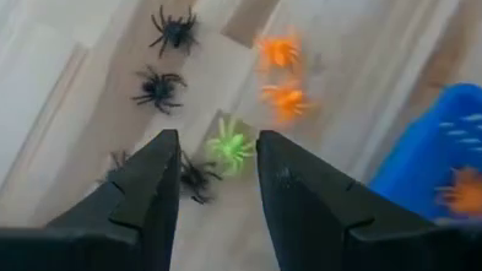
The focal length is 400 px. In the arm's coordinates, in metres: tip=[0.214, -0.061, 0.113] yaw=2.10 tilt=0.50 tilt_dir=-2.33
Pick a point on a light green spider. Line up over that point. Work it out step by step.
Light green spider: at (228, 147)
Spot straight below the gripper: (238, 142)
Offset right in the image ≈ -0.006 m
Offset up in the image ≈ -0.004 m
Image right, in the arm's axes = (cos(yaw), sin(yaw)) = (cos(2.10), sin(2.10)) = (-0.505, 0.863)
Image up, in the arm's axes = (-sin(yaw), cos(yaw)) = (-0.863, -0.505)
Move = offset right · image right + offset up · image up = -0.006 · (-0.505, 0.863) + (-0.004) · (-0.863, -0.505) = (0.006, -0.003) m
Target = tip + move = (0.214, -0.061) + (0.006, -0.003) = (0.220, -0.064) m
Length of the move = √(0.006² + (-0.003)²) = 0.007 m
Lined up before moving (within 0.02 m)? 0.007 < 0.02, so yes
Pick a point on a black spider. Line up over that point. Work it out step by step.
Black spider: at (157, 86)
Spot straight below the gripper: (238, 142)
Offset right in the image ≈ -0.048 m
Offset up in the image ≈ 0.034 m
Image right, in the arm's axes = (cos(yaw), sin(yaw)) = (cos(2.10), sin(2.10)) = (-0.505, 0.863)
Image up, in the arm's axes = (-sin(yaw), cos(yaw)) = (-0.863, -0.505)
Move = offset right · image right + offset up · image up = -0.048 · (-0.505, 0.863) + 0.034 · (-0.863, -0.505) = (-0.005, -0.059) m
Target = tip + move = (0.214, -0.061) + (-0.005, -0.059) = (0.209, -0.120) m
Length of the move = √((-0.005)² + (-0.059)²) = 0.059 m
Lined up before moving (within 0.02 m)? 0.059 ≥ 0.02, so no
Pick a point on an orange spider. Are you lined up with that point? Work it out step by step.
Orange spider: at (471, 199)
Spot straight below the gripper: (238, 142)
Offset right in the image ≈ 0.122 m
Offset up in the image ≈ -0.032 m
Image right, in the arm's axes = (cos(yaw), sin(yaw)) = (cos(2.10), sin(2.10)) = (-0.505, 0.863)
Image up, in the arm's axes = (-sin(yaw), cos(yaw)) = (-0.863, -0.505)
Move = offset right · image right + offset up · image up = 0.122 · (-0.505, 0.863) + (-0.032) · (-0.863, -0.505) = (-0.034, 0.121) m
Target = tip + move = (0.214, -0.061) + (-0.034, 0.121) = (0.180, 0.060) m
Length of the move = √((-0.034)² + 0.121²) = 0.126 m
Lined up (within 0.02 m)? 0.126 ≥ 0.02, so no
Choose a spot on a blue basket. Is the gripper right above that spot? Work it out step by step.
Blue basket: at (474, 133)
Spot straight below the gripper: (238, 142)
Offset right in the image ≈ 0.115 m
Offset up in the image ≈ 0.004 m
Image right, in the arm's axes = (cos(yaw), sin(yaw)) = (cos(2.10), sin(2.10)) = (-0.505, 0.863)
Image up, in the arm's axes = (-sin(yaw), cos(yaw)) = (-0.863, -0.505)
Move = offset right · image right + offset up · image up = 0.115 · (-0.505, 0.863) + 0.004 · (-0.863, -0.505) = (-0.062, 0.097) m
Target = tip + move = (0.214, -0.061) + (-0.062, 0.097) = (0.152, 0.036) m
Length of the move = √((-0.062)² + 0.097²) = 0.115 m
Lined up (within 0.02 m)? 0.115 ≥ 0.02, so no
